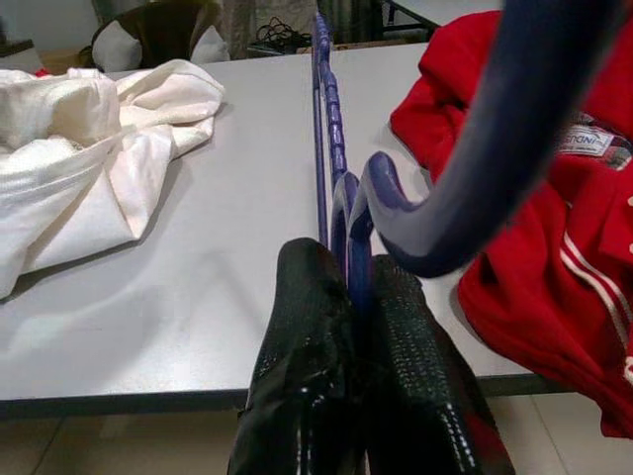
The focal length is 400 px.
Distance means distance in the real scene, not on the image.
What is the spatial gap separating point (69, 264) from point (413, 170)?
0.861 feet

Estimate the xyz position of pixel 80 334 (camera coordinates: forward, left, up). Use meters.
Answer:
(0.219, 0.128, -0.055)

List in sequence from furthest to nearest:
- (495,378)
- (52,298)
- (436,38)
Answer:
1. (436,38)
2. (52,298)
3. (495,378)

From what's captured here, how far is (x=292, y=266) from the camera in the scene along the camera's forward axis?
3.06 inches

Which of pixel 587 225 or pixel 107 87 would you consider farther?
pixel 107 87

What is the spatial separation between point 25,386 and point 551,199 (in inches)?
11.63

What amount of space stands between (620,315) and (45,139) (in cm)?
33.5

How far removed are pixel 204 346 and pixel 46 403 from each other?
0.076m

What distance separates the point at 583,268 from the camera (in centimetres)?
19.0

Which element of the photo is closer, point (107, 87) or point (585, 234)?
point (585, 234)

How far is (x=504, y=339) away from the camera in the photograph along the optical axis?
17.8 centimetres

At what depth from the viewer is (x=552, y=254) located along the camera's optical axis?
0.653 feet

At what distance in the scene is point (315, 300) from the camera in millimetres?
67

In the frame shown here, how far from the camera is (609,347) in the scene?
16.5 centimetres

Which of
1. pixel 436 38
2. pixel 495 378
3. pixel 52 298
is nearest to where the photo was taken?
pixel 495 378

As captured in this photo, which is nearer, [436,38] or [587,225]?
[587,225]

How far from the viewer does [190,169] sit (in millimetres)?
367

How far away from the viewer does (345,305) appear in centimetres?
6.7

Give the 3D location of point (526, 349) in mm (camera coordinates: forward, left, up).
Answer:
(171, -92, -50)

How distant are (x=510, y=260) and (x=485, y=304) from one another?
0.025m

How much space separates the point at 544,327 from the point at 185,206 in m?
0.255

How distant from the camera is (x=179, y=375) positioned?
0.639 ft

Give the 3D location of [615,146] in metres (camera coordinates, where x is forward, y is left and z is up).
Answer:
(0.245, -0.188, 0.054)
